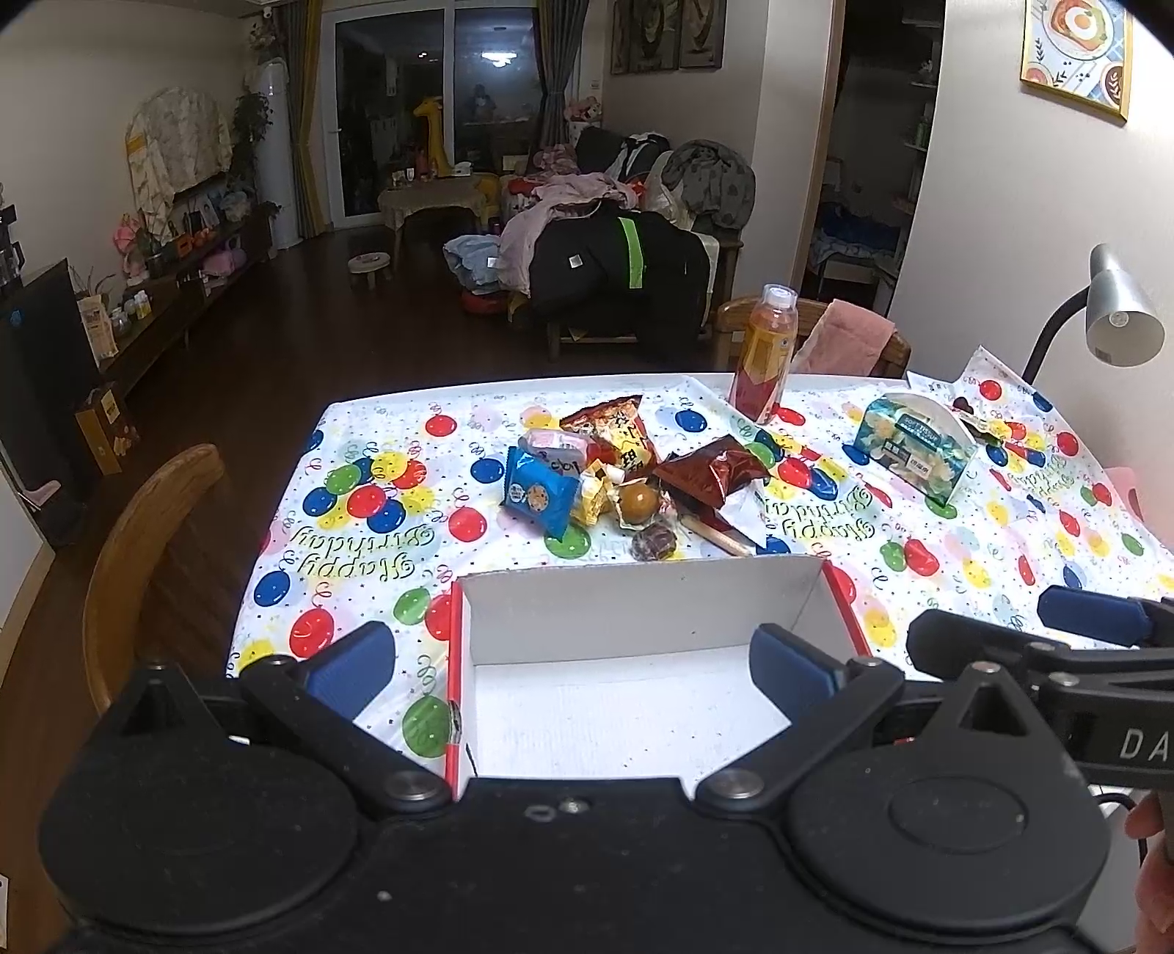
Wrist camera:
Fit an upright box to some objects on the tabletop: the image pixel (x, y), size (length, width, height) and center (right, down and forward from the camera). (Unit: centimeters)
1. blue snack packet: [533, 489], [8.3, 3.5, 5.5], [-4.9, 2.0, 53.9] cm

